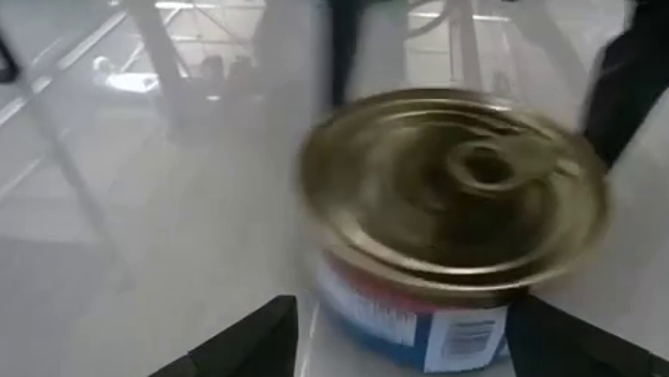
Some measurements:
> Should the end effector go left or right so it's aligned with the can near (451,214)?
From what I can see, right.
